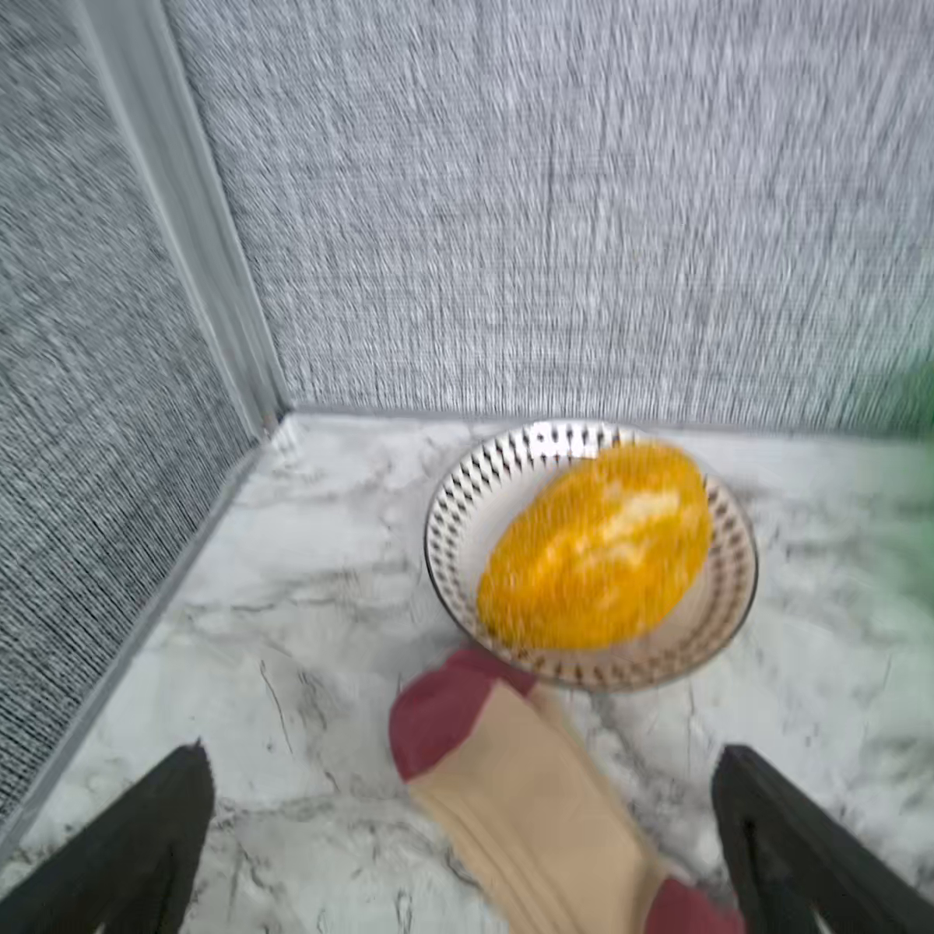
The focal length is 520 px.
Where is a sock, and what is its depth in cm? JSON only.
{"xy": [493, 763], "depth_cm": 23.6}
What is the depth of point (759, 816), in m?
0.07
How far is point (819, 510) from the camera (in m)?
0.35
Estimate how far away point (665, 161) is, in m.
0.36
